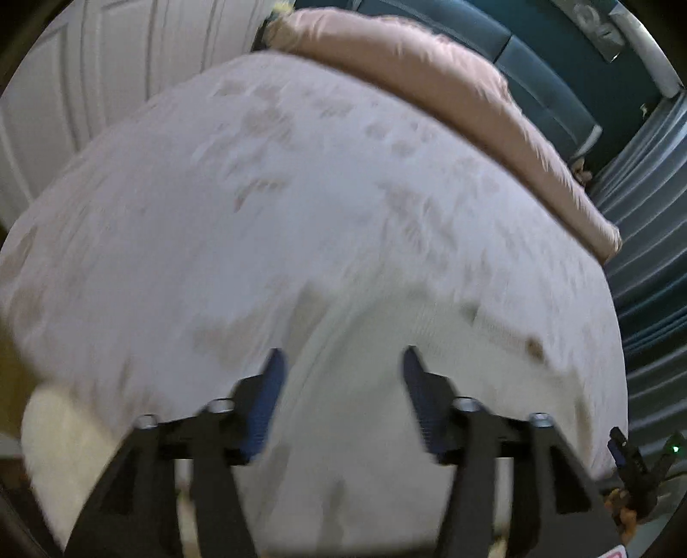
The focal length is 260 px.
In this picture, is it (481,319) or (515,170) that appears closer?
(481,319)

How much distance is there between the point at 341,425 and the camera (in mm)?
196

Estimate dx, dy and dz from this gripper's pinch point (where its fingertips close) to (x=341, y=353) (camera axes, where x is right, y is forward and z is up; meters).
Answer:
(-0.002, 0.094, -0.022)

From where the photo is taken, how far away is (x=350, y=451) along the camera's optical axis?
18.9 cm

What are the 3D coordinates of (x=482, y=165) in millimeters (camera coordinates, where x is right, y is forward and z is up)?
(373, 591, 329)

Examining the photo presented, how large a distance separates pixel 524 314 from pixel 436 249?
0.655 ft

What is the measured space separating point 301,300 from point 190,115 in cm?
32.8

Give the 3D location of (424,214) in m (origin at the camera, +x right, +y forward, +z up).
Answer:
(0.118, 0.367, 0.107)

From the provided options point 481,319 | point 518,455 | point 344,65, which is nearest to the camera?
point 518,455

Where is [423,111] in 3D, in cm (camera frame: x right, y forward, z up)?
(23.0, 62.5, 51.4)

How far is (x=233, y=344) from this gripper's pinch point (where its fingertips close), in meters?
0.106

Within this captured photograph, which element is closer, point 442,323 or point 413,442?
point 413,442

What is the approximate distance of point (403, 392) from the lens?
9.00 inches

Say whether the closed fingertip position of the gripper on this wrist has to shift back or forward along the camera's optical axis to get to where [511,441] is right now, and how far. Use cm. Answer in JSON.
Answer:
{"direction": "back", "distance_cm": 7.2}

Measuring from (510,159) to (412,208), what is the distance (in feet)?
2.089

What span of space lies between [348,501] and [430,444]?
0.545 ft

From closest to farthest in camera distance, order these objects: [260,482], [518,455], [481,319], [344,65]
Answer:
[518,455]
[260,482]
[481,319]
[344,65]

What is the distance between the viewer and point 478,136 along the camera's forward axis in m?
0.662

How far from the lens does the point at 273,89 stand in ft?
1.269

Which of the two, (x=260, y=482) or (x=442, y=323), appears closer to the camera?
(x=260, y=482)

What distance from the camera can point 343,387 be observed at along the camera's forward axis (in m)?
0.211

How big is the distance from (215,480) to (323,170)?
343 millimetres

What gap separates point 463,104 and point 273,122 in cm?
60.7

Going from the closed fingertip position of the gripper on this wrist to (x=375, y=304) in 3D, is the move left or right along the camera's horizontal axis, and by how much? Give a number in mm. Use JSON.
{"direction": "right", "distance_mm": 32}

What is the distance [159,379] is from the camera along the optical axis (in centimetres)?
15.5

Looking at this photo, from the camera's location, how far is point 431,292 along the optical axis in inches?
11.74

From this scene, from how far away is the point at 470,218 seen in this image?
1.376 feet
